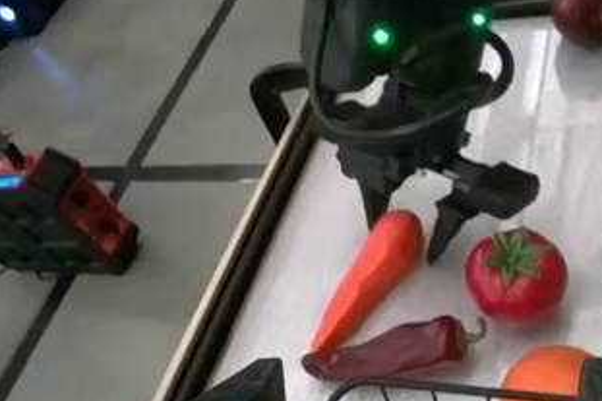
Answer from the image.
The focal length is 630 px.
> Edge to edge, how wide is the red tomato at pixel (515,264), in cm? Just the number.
6.5
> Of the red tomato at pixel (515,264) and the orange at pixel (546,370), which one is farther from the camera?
red tomato
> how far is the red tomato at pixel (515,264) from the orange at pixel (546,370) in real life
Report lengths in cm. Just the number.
8.5
